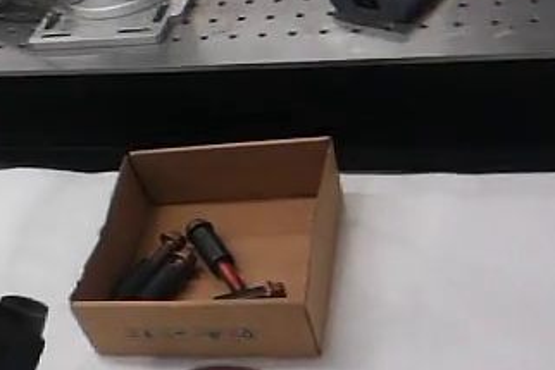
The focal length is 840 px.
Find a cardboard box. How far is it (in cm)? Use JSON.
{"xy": [271, 197], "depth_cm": 59.3}
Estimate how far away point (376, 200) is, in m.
0.57
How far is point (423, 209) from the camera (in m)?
0.56
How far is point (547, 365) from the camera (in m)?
0.46
